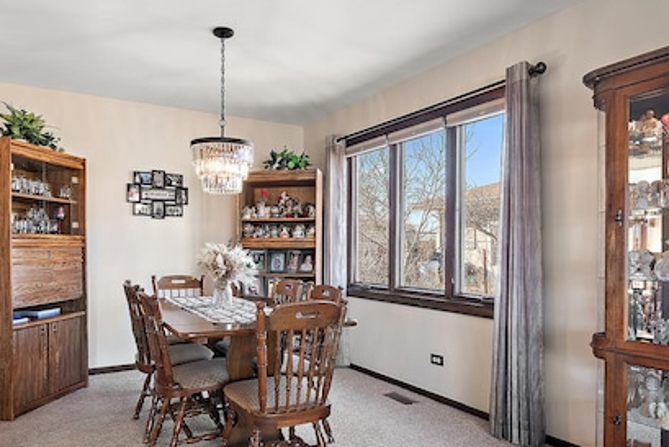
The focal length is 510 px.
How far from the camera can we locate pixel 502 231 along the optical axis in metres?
3.53

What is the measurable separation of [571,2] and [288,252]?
346 centimetres

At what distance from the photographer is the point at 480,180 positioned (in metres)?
4.18

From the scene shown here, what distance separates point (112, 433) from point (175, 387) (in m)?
0.88

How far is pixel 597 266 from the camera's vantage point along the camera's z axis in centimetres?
295

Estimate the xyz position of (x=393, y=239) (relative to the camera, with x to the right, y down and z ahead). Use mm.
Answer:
(554, 169, 4955)

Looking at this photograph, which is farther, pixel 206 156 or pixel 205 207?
pixel 205 207

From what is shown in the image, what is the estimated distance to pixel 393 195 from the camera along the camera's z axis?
5012 millimetres

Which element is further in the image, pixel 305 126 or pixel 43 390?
pixel 305 126

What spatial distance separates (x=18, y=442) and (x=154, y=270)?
7.76 feet

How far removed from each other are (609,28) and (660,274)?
59.5 inches

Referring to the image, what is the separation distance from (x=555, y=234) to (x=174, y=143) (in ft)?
12.6

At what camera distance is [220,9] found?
10.8ft

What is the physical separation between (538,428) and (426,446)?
2.39ft

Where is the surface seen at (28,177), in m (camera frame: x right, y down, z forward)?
(-2.50, -0.37, 4.00)

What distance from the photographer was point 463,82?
13.6 ft

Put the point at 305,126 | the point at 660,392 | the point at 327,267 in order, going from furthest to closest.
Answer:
the point at 305,126 → the point at 327,267 → the point at 660,392

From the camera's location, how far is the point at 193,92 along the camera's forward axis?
4.92 meters

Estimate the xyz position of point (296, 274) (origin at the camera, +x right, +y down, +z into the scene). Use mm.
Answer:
(-423, 564, 5515)

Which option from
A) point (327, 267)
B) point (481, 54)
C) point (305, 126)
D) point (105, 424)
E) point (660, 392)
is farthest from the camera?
point (305, 126)

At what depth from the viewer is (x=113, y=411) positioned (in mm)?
3664

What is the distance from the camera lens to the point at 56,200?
4203 mm

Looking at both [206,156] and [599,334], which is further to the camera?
[206,156]
